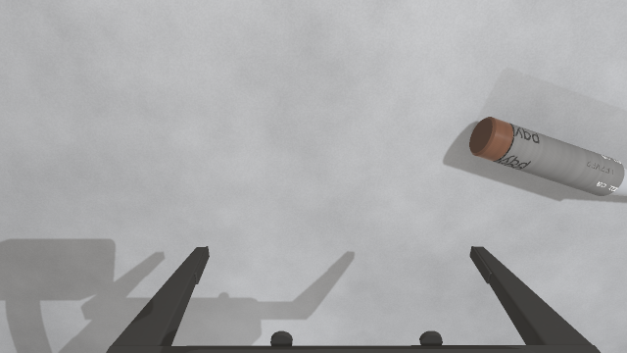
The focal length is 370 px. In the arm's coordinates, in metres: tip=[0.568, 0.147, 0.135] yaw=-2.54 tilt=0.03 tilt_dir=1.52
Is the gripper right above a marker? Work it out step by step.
Marker: at (548, 158)
Going straight down, the gripper lands at: (334, 179)
Error right in the image: about 0.091 m
Error up in the image: about 0.020 m
Image right, in the arm's axes = (cos(yaw), sin(yaw)) = (cos(-2.54), sin(-2.54)) = (-0.824, -0.566)
Image up, in the arm's axes = (-sin(yaw), cos(yaw)) = (0.566, -0.824)
Move = error right * image right + error up * image up = 0.091 * (-0.824, -0.566) + 0.020 * (0.566, -0.824) = (-0.064, -0.068) m
Goal = tip + move = (0.568, 0.147) + (-0.064, -0.068) = (0.504, 0.079) m
Distance to move = sqrt((-0.064)^2 + (-0.068)^2) = 0.093 m
Lined up (within 0.02 m)? 0.093 >= 0.02, so no
